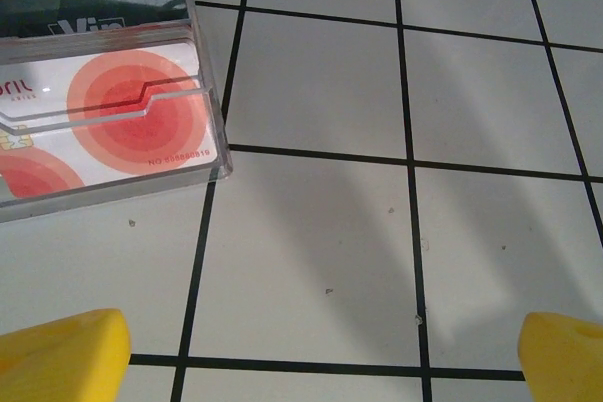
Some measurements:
<question>Should the gripper move to the right or to the left in order to pull away from the red-pink card at [110, 116]?</question>
<answer>Right</answer>
<question>Should the gripper move down or up in the image to line up with the red-pink card at [110, 116]?</question>
<answer>Up</answer>
<question>Is the gripper's fingertip position past the red-pink card at [110, 116] after moving 15 centimeters forward?</question>
<answer>Yes</answer>
